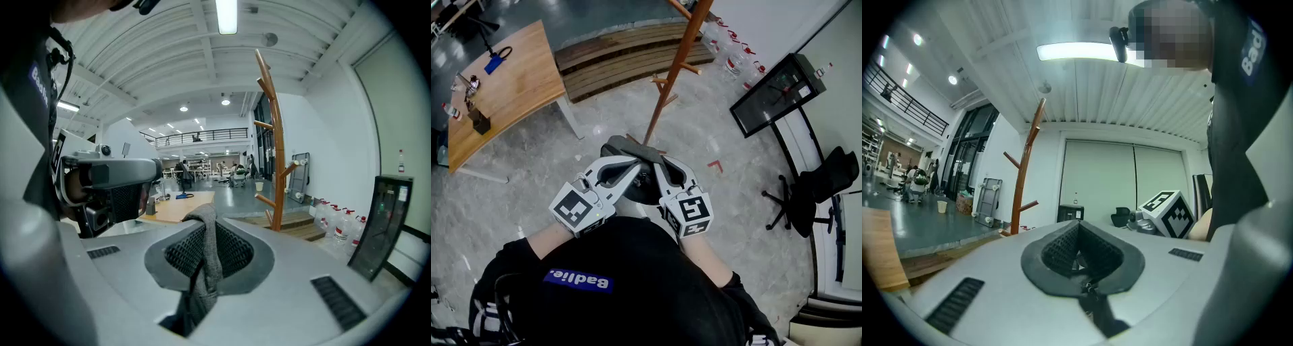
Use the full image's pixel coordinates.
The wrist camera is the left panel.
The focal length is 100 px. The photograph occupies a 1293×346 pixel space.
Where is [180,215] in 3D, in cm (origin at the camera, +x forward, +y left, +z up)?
(87.0, 32.4, -39.1)

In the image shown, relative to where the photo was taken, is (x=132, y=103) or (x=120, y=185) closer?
(x=120, y=185)

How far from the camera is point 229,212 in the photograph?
78.87 inches

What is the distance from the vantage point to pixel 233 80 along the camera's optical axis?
151.2cm

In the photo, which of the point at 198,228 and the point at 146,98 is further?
the point at 146,98

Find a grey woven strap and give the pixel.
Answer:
(206,267)

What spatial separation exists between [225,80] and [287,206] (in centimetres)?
284.8

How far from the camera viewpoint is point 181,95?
1.71 m

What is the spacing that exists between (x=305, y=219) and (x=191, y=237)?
226.3 cm

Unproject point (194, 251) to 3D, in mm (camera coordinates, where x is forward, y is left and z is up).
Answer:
(83, 19, -75)

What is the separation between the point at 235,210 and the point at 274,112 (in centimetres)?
207.8

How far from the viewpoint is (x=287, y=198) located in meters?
2.23

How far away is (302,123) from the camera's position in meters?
1.81

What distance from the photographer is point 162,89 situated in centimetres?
160.1

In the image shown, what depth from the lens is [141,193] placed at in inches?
4.51

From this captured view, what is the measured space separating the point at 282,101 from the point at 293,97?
54.0 cm

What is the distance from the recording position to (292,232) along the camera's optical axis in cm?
131.3
